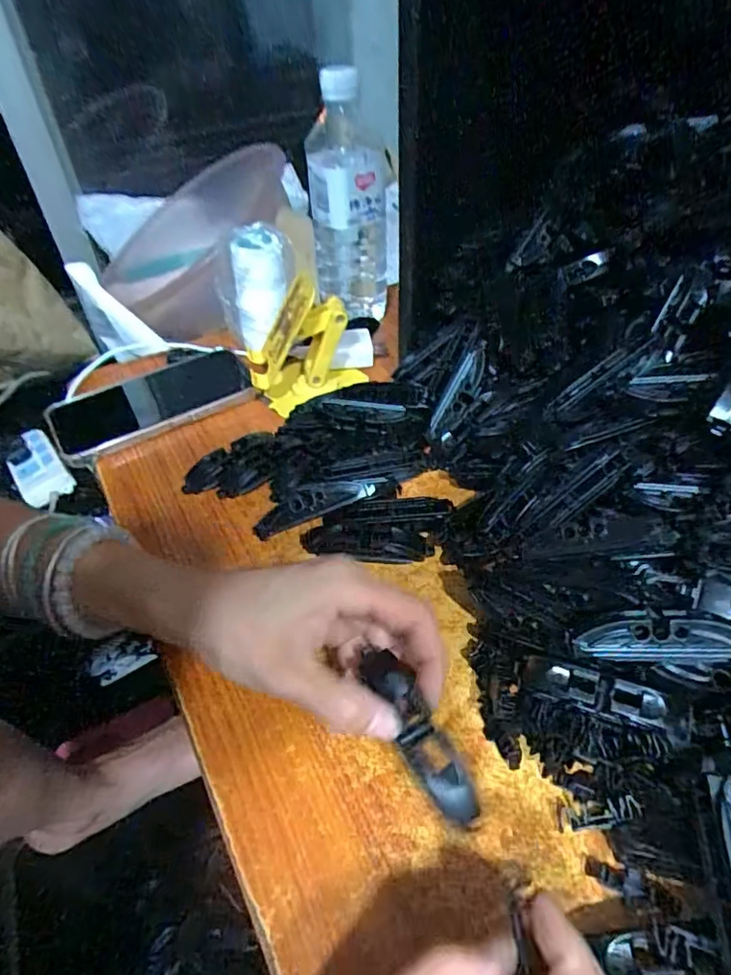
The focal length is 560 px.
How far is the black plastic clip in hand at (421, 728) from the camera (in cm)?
23.2
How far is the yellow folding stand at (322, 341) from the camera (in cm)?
47.3
